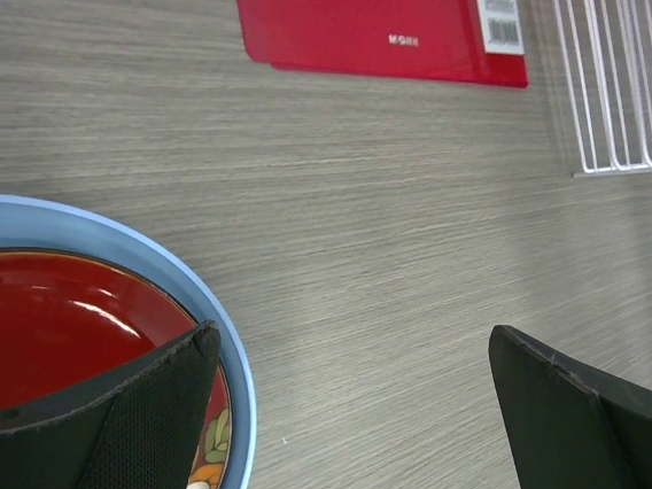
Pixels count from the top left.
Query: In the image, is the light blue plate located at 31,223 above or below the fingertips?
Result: above
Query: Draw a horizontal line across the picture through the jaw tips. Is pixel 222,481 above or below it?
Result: below
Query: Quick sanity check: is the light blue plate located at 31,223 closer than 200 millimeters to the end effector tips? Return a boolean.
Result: true
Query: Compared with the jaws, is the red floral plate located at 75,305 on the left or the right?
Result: left
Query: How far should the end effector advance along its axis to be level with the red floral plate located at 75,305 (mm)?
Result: approximately 29 millimeters
